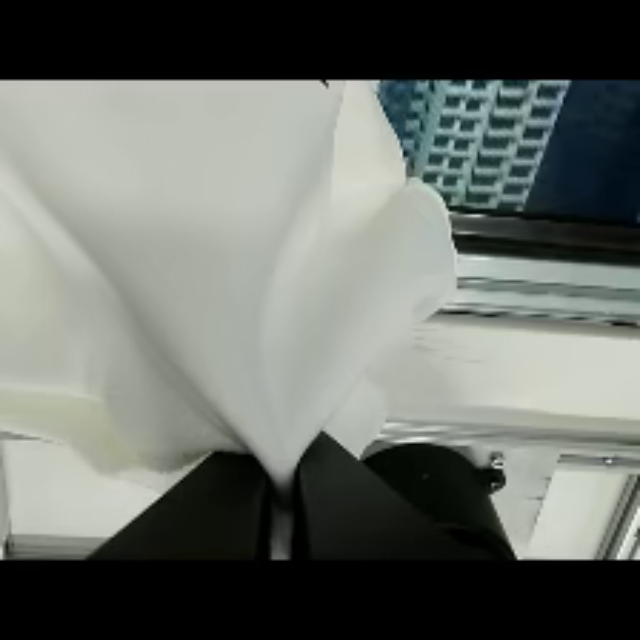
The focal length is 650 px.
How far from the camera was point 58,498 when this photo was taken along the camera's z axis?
18.49 inches

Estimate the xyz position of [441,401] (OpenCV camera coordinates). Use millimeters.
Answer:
(108, 31, 433)

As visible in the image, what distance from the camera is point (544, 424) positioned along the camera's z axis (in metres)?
0.442

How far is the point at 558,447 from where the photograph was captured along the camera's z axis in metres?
0.449

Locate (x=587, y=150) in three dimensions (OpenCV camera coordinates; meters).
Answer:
(0.168, -0.112, 0.358)

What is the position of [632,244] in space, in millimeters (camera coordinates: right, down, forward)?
(206, -64, 382)

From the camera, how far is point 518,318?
405 mm

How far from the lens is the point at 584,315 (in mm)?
404

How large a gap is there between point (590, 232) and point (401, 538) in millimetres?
323

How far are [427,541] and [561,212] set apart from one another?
1.029 feet

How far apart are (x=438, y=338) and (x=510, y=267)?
60 mm

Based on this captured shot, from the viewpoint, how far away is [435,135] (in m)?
0.351

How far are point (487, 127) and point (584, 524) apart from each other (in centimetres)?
31.1

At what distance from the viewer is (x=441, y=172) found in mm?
361

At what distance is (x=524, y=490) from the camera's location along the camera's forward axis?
467 millimetres

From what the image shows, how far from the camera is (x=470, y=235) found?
14.87 inches

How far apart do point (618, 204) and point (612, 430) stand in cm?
15.8

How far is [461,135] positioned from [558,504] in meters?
0.283
